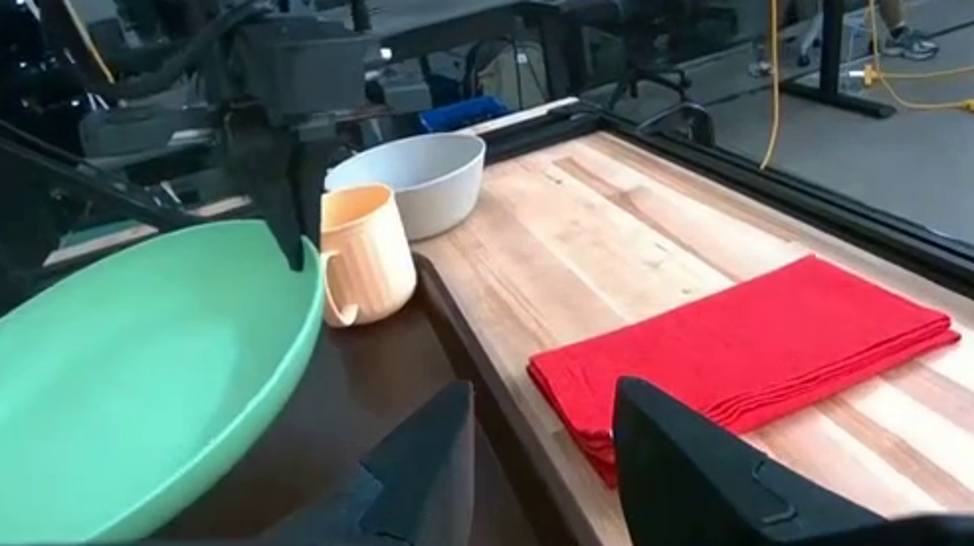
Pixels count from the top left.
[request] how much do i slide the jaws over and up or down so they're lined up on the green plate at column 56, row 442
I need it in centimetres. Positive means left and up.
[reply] (23.1, -13.2)
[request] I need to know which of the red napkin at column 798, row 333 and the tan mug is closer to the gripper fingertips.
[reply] red napkin
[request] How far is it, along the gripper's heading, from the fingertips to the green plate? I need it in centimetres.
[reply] 18.6
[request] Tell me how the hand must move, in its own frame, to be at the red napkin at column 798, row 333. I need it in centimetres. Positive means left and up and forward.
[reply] (-18.1, -10.1, 25.7)
